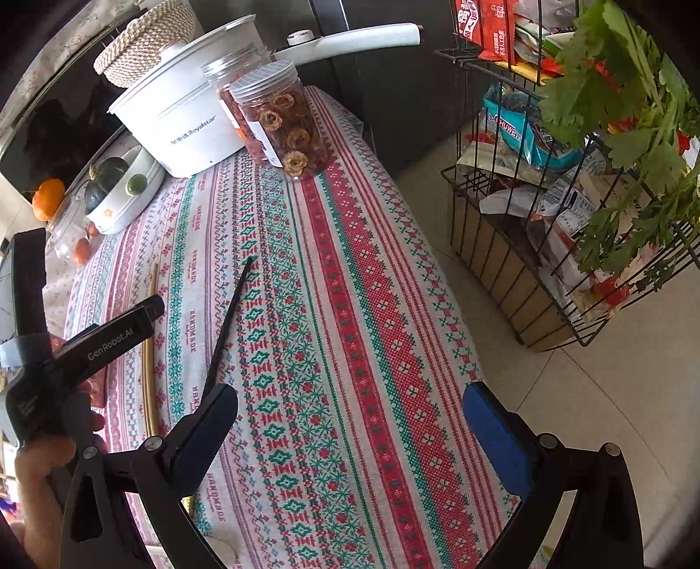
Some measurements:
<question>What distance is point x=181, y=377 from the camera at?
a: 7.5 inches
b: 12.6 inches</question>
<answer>a</answer>
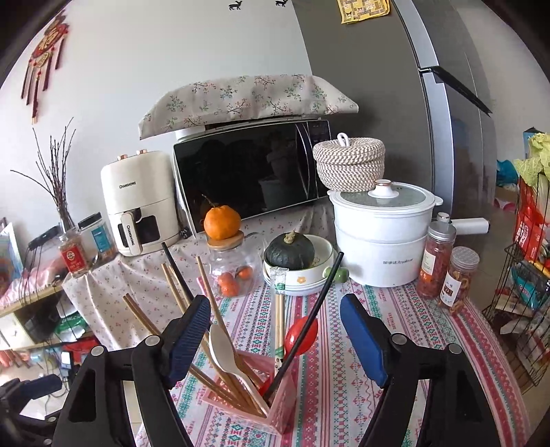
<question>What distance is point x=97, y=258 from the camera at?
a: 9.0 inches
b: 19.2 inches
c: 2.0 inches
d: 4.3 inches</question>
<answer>b</answer>
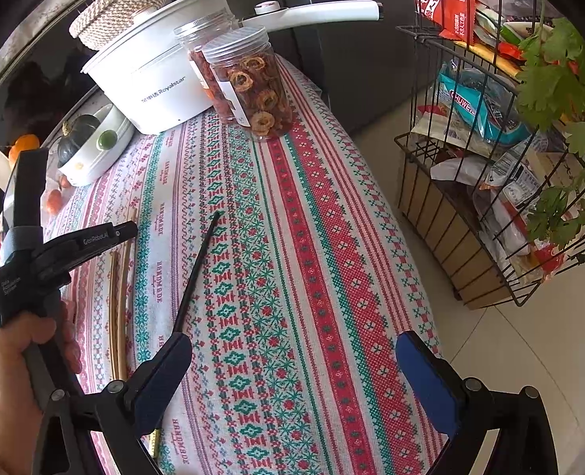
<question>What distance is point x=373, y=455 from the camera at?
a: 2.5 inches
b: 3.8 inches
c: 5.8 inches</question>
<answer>b</answer>
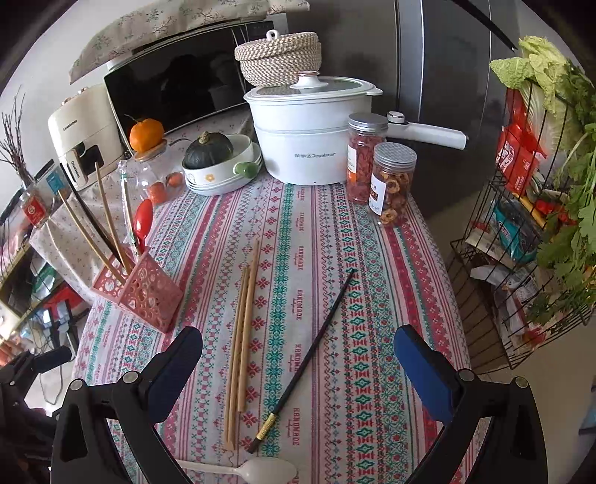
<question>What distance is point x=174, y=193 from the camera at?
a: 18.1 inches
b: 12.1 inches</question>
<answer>a</answer>
